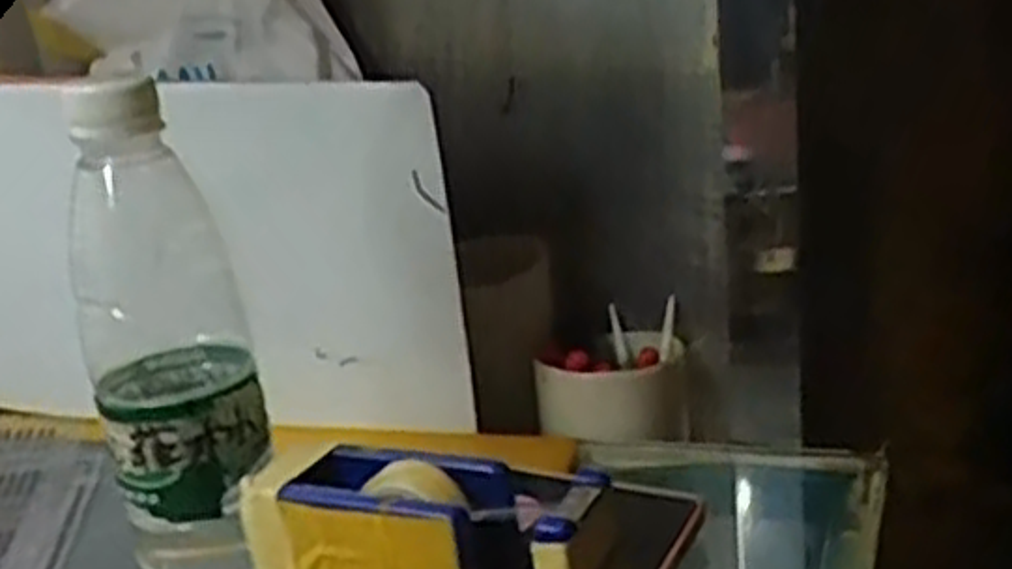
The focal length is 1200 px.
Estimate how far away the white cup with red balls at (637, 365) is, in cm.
67.4
